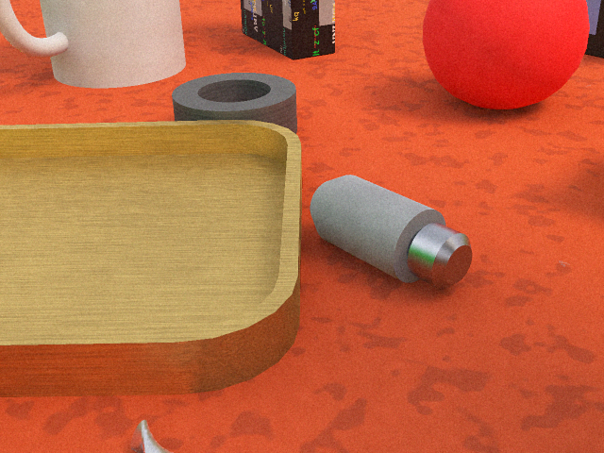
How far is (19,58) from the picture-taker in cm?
45.6

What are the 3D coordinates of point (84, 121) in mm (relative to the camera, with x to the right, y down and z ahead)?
(-103, -50, 352)

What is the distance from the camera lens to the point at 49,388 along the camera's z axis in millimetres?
178

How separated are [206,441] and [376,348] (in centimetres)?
5.1

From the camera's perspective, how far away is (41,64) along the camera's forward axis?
44.1cm

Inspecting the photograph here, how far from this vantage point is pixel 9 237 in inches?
9.64

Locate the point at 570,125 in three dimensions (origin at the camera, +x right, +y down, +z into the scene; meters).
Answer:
(0.119, -0.045, 0.329)

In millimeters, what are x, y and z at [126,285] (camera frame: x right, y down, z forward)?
(-51, 17, 217)

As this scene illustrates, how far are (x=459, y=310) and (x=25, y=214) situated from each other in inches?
6.00

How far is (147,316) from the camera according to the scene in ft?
0.665

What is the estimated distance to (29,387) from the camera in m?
0.178

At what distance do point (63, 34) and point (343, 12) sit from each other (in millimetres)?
225

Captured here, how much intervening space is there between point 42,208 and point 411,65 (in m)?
0.233

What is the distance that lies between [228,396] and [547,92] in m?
0.221

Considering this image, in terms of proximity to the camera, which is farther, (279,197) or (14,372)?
(279,197)

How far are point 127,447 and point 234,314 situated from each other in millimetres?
50

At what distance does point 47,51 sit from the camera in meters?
0.380

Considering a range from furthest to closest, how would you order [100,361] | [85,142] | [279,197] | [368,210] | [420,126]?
[420,126] > [85,142] > [279,197] > [368,210] > [100,361]

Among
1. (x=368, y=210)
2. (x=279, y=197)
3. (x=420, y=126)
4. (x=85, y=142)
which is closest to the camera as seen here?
(x=368, y=210)

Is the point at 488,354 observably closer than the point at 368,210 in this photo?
Yes

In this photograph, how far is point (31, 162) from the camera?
0.301m

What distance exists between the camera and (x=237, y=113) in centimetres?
30.2

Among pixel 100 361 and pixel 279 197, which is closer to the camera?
pixel 100 361
